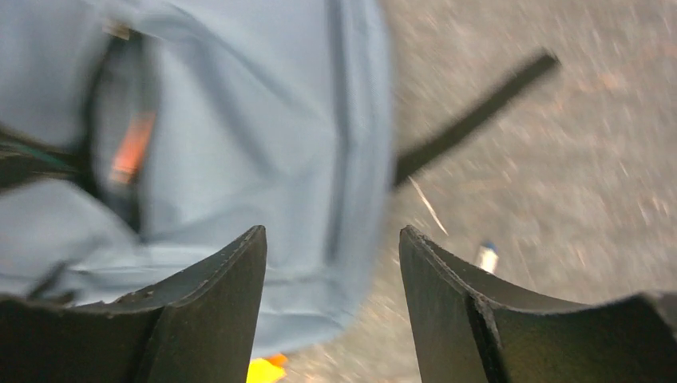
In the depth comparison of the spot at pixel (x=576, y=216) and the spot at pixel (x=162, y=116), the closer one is the spot at pixel (x=162, y=116).
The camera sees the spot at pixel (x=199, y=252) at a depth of 27 centimeters.
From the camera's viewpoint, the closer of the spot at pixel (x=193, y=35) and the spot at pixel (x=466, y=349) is the spot at pixel (x=466, y=349).
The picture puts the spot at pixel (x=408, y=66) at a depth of 35 centimeters.
